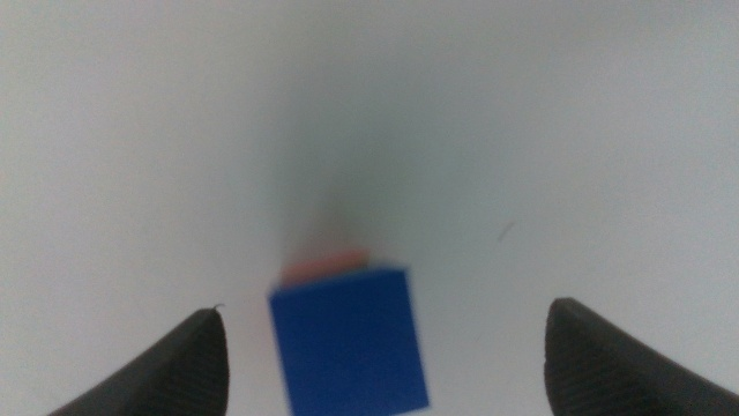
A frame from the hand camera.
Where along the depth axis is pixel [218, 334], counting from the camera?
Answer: About 11.4 cm.
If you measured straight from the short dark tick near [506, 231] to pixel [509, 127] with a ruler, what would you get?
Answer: About 7.0 cm.
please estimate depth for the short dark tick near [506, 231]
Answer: About 34.7 cm.
